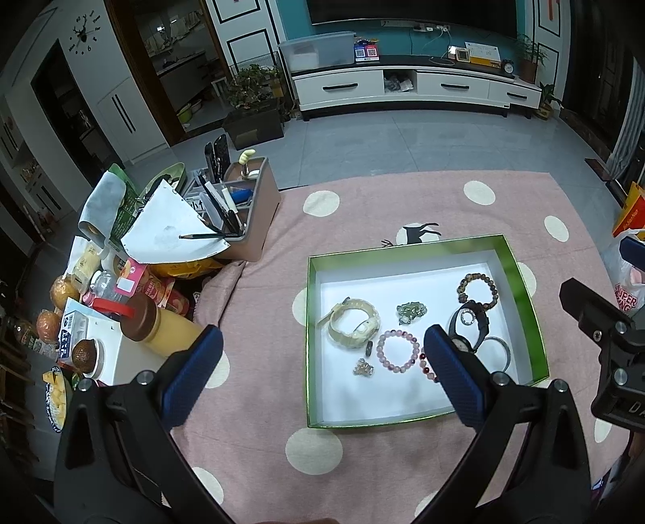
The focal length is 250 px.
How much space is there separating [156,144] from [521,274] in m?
2.883

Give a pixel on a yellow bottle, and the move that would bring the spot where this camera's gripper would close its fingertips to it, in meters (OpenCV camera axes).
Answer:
(161, 326), offset (-0.200, 0.054, 0.123)

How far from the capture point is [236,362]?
12.62 inches

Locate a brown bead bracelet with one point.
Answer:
(478, 290)

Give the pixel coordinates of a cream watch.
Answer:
[355,324]

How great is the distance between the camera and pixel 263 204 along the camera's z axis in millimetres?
424

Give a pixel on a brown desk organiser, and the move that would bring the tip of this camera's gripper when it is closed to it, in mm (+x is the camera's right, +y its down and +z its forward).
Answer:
[250, 205], offset (-116, -115, 254)

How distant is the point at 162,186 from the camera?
1.227 ft

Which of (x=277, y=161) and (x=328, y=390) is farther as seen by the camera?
(x=277, y=161)

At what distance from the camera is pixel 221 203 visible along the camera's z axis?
1.229ft

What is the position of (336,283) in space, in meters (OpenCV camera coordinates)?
(0.021, 0.041, 0.364)

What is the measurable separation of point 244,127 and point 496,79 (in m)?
1.897

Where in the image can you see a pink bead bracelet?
[398, 350]

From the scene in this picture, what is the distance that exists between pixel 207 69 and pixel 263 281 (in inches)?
148.75

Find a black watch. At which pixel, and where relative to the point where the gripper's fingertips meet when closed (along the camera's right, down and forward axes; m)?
(470, 328), offset (0.203, 0.066, 0.156)

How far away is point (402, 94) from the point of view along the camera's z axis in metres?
1.399

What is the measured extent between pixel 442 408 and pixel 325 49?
178.1 centimetres

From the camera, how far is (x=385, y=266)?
0.331 metres

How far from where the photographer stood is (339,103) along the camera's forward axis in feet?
4.869

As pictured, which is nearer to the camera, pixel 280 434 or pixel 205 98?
pixel 280 434

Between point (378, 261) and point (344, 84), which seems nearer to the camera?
point (378, 261)

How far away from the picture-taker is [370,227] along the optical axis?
1.363 ft

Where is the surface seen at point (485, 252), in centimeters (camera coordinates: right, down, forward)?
(24.0, -0.4, 30.8)
